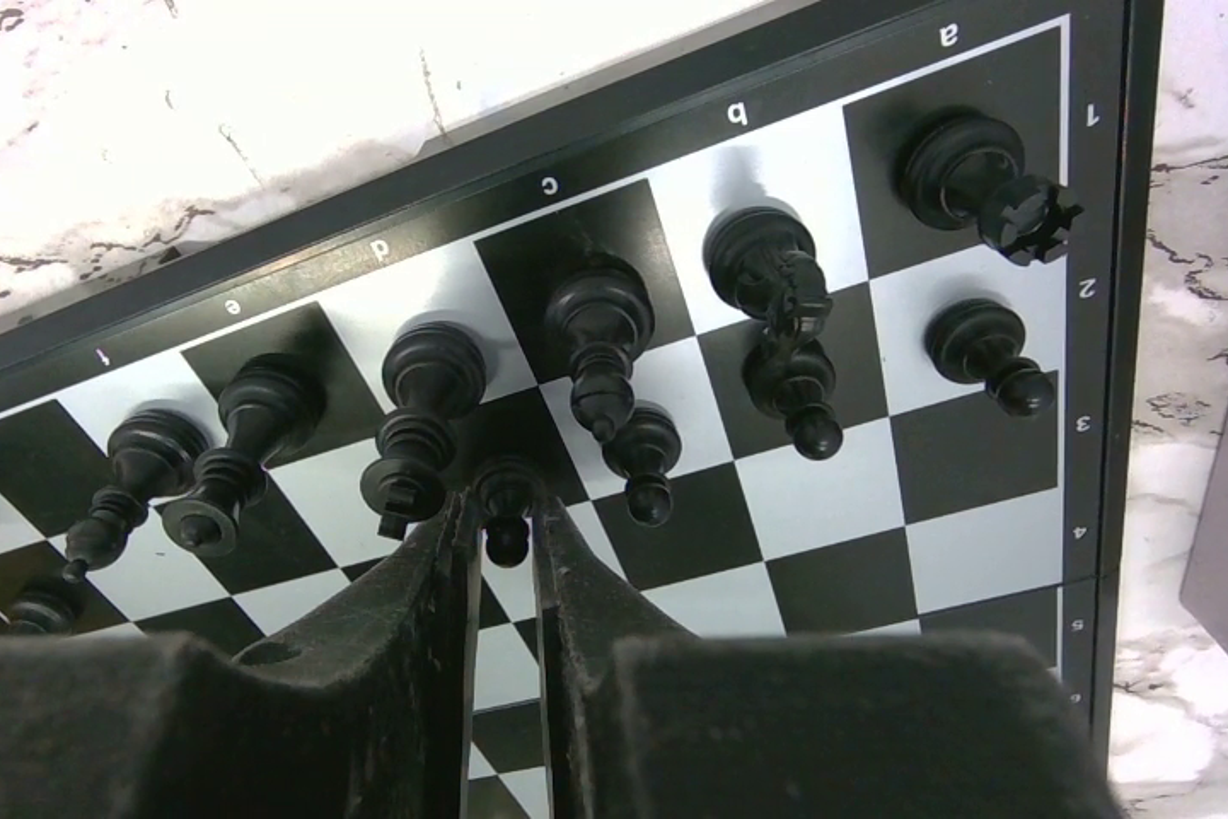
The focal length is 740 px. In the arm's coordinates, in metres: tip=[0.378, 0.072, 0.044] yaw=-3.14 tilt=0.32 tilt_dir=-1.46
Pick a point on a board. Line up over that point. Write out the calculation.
Board: at (932, 533)
Going straight down, the gripper lands at: (505, 507)
Gap right in the picture: about 0.095 m
Gap up in the picture: about -0.016 m
Picture right, in the arm's axes = (cos(yaw), sin(yaw)) = (cos(-3.14), sin(-3.14)) = (-1.000, -0.002)
Picture up, in the arm's axes = (-sin(yaw), cos(yaw)) = (0.002, -1.000)
Move = gap right * picture right + gap up * picture up = 0.095 * (-1.000, -0.002) + (-0.016) * (0.002, -1.000) = (-0.095, 0.016) m
Goal = tip + move = (0.378, 0.072) + (-0.095, 0.016) = (0.283, 0.088) m
Distance to move = sqrt((-0.095)^2 + 0.016^2) = 0.096 m
Lined up before the move (within 0.02 m)? 0.096 >= 0.02, so no
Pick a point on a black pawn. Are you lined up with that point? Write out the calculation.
Black pawn: at (976, 331)
Going straight down, the gripper lands at: (505, 507)
Gap right in the picture: about 0.084 m
Gap up in the picture: about 0.037 m
Picture right, in the arm's axes = (cos(yaw), sin(yaw)) = (cos(-3.14), sin(-3.14)) = (-1.000, -0.002)
Picture up, in the arm's axes = (-sin(yaw), cos(yaw)) = (0.002, -1.000)
Move = gap right * picture right + gap up * picture up = 0.084 * (-1.000, -0.002) + 0.037 * (0.002, -1.000) = (-0.084, -0.037) m
Goal = tip + move = (0.378, 0.072) + (-0.084, -0.037) = (0.294, 0.035) m
Distance to move = sqrt((-0.084)^2 + (-0.037)^2) = 0.092 m
Lined up (within 0.02 m)? 0.092 >= 0.02, so no
